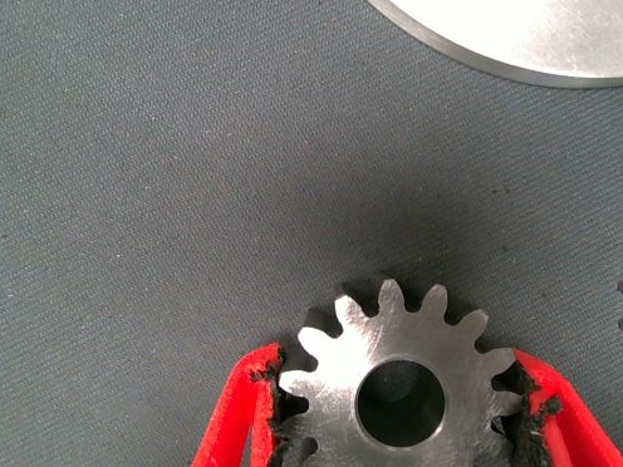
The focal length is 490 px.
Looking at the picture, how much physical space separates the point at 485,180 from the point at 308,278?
4.3cm

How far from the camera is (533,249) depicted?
0.101 metres

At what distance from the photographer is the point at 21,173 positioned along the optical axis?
0.104 metres

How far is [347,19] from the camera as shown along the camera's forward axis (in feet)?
0.341

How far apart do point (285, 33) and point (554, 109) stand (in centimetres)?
6.0

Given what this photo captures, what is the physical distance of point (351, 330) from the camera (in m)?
0.082

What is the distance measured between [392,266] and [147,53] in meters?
0.068

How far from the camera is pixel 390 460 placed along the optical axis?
0.078 metres

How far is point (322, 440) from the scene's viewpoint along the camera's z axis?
7.9 cm

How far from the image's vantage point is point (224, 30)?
10.5 cm

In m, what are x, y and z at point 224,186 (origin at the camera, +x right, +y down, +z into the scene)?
(-0.018, -0.010, 0.103)

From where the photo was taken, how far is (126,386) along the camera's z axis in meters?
0.102

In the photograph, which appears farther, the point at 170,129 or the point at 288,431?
the point at 170,129

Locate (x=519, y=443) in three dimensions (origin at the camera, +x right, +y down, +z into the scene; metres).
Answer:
(0.035, 0.036, 0.079)

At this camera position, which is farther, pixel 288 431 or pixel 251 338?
pixel 251 338

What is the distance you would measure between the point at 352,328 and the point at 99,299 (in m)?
0.055

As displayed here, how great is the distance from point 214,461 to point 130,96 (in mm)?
75

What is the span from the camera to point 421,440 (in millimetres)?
78

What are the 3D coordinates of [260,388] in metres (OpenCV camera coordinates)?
(-0.009, 0.026, 0.083)

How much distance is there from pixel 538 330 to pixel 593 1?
6.9 cm
